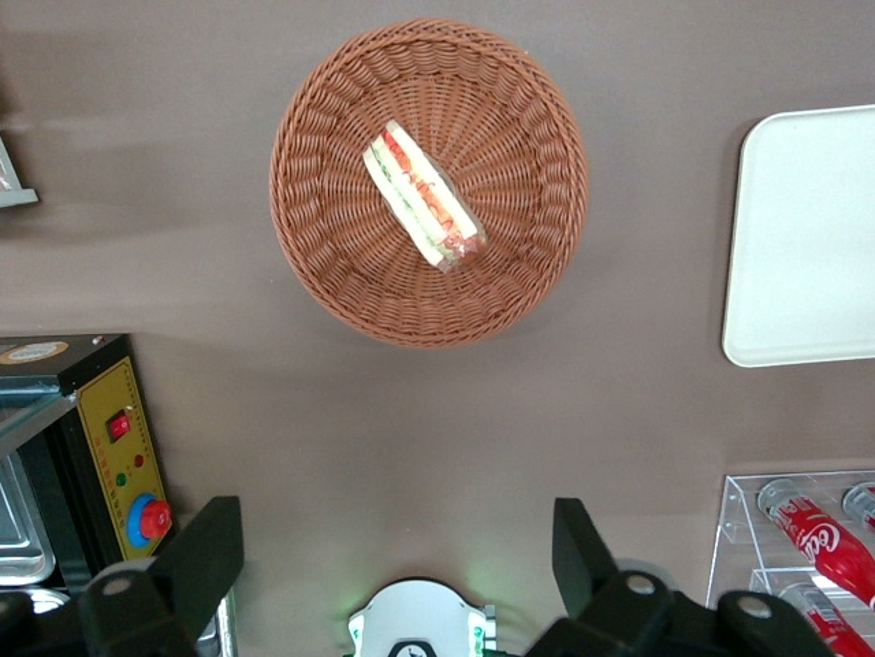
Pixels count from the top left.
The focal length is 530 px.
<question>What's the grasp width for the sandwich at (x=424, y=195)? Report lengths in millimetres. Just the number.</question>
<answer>52</answer>
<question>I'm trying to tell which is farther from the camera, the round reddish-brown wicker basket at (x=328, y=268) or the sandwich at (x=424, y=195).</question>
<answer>round reddish-brown wicker basket</answer>
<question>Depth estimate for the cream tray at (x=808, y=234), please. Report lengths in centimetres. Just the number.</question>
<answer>55.0</answer>
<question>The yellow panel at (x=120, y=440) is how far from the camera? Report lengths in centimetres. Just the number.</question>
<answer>56.5</answer>
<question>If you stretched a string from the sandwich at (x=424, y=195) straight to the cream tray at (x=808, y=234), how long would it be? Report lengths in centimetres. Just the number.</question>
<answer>41.2</answer>
